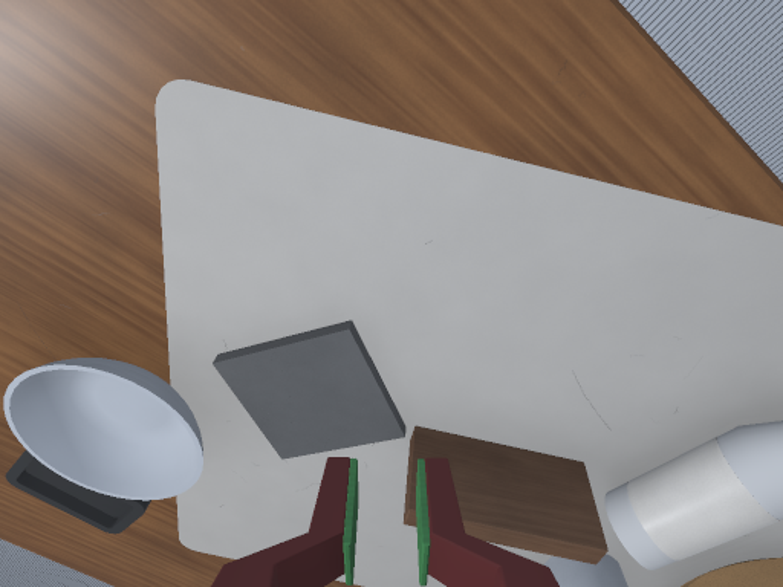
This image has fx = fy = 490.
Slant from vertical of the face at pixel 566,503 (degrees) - 0°
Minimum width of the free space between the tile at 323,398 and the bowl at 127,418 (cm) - 2.3 centimeters
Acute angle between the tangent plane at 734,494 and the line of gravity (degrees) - 45°
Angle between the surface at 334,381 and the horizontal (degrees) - 0°
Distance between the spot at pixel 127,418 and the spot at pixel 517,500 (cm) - 22.7 centimeters
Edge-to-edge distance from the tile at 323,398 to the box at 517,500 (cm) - 0.4 centimeters
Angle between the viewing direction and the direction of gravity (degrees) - 34°
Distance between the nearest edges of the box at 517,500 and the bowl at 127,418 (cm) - 11.0 centimeters
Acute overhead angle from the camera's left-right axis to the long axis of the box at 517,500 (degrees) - 12°
